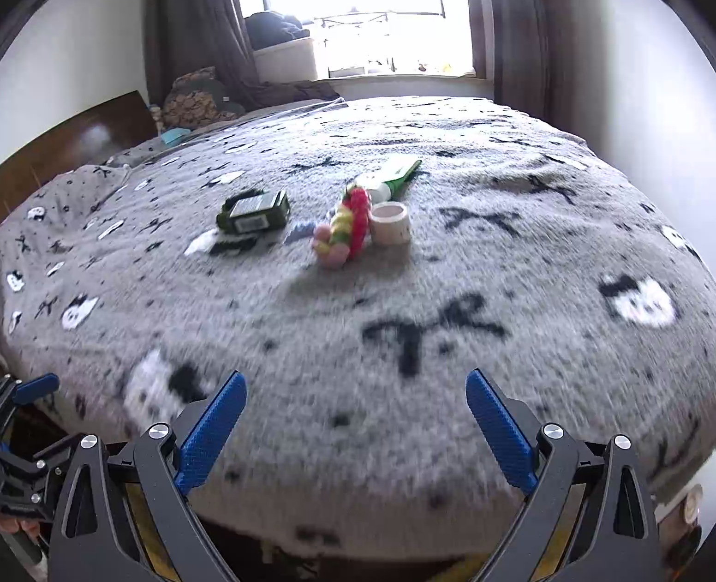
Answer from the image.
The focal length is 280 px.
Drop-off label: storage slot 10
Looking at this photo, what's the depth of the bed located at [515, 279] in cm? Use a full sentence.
From the viewpoint of this photo, the bed located at [515, 279] is 18.3cm away.

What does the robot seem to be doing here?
Picking up small items from a bed

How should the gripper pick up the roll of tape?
Grip it gently by its outer sides

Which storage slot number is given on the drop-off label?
Slot 10

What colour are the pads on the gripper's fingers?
The pads on the gripper's fingers are blue.

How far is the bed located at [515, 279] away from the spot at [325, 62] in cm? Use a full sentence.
The bed located at [515, 279] and the spot at [325, 62] sit about 190.8cm from each other.

